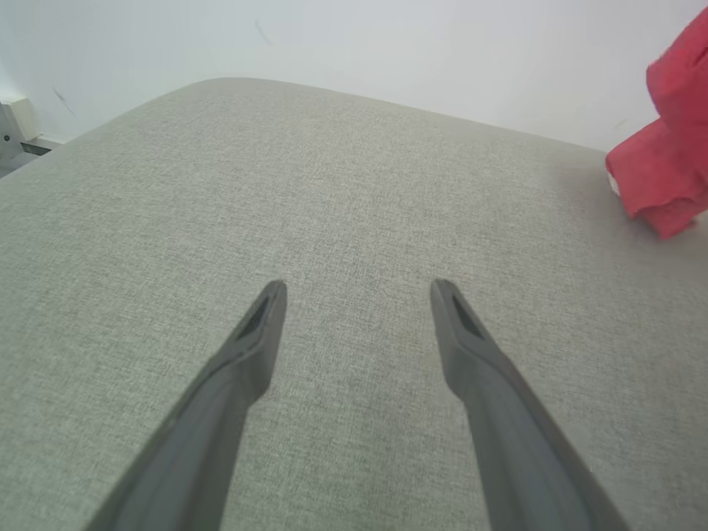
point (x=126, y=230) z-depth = 209 mm
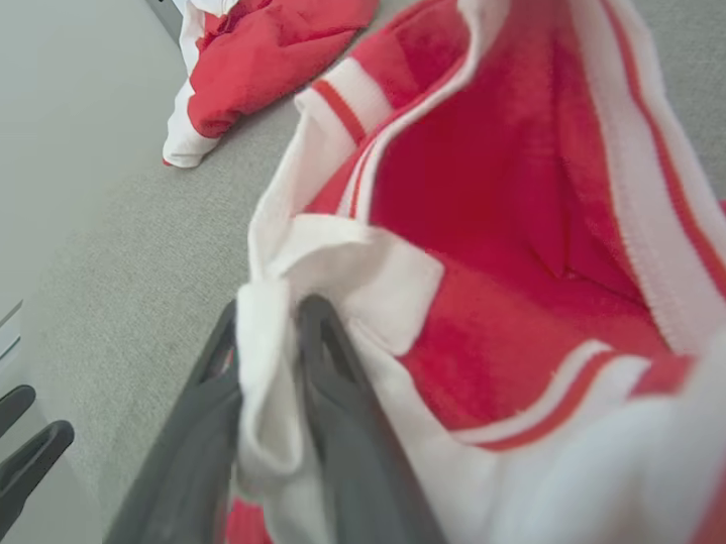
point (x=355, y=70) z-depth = 131 mm
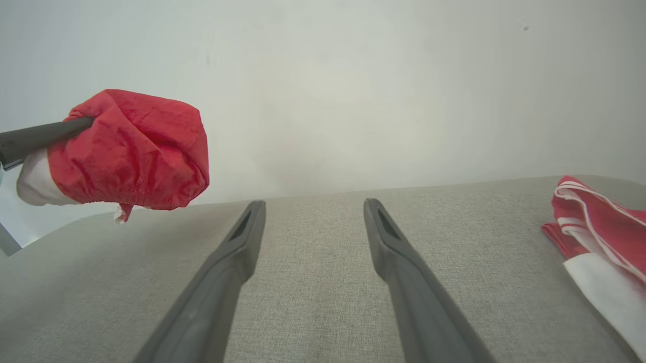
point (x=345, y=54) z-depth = 450 mm
